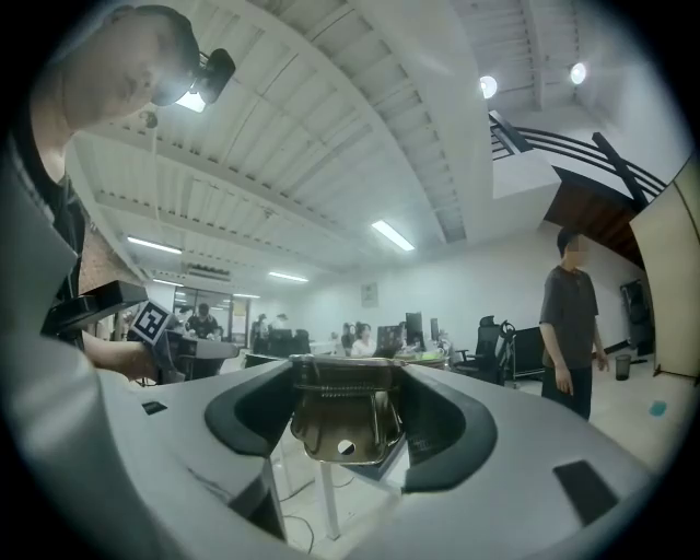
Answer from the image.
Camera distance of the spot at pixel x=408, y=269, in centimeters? Estimated at 432.6 cm.
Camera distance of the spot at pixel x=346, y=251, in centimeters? 467.3 cm, roughly.
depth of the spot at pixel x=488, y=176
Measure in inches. About 59.7 in from the camera.
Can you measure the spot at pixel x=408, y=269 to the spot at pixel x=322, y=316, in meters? Estimated: 3.268 m.
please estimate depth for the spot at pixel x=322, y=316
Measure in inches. I'd estimate 221.3 in.
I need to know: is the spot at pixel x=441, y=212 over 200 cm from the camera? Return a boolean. true
